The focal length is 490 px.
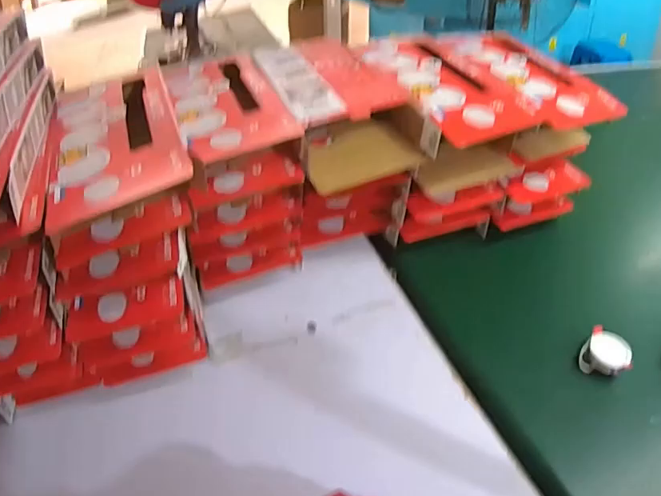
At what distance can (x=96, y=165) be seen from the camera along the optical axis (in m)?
0.546

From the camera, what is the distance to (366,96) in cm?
75.1

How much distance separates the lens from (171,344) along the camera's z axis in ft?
2.256

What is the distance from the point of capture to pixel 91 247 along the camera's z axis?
0.578 metres

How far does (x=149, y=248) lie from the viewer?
0.612 m

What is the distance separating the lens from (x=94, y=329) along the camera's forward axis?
651 mm

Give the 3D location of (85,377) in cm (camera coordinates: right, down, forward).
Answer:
(-38.6, 19.4, 67.4)

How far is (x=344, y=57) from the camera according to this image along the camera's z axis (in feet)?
2.914

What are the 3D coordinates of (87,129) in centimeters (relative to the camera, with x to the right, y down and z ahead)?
(-34.3, -15.8, 60.9)

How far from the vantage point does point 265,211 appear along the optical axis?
0.800 metres

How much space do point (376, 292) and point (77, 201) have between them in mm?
524

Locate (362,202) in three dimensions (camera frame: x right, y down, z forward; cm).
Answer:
(5.8, -8.4, 90.3)

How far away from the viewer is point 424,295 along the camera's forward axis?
84.4 centimetres
